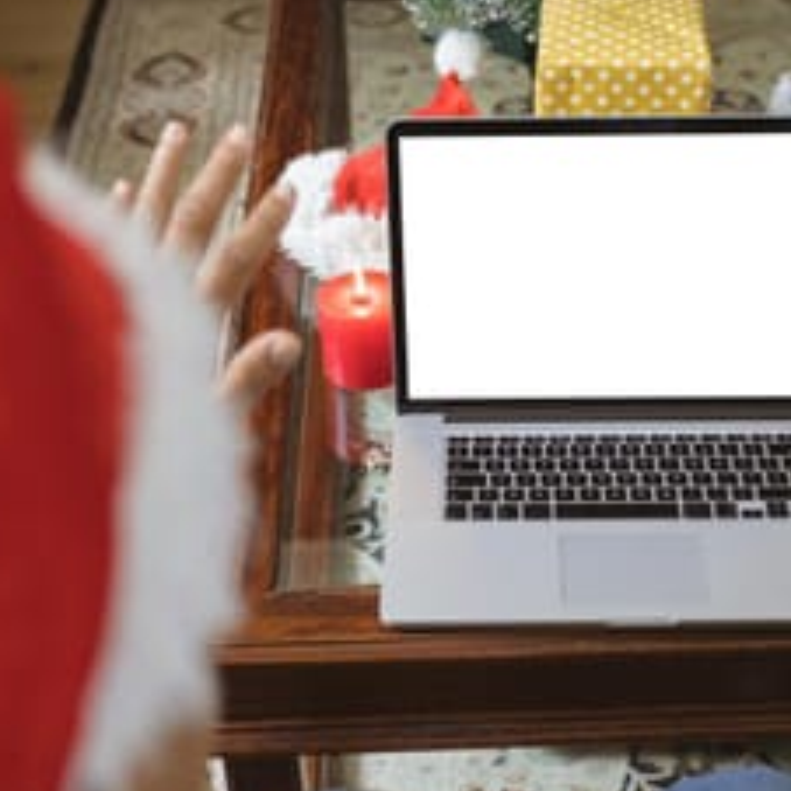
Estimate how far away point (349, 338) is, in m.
1.303
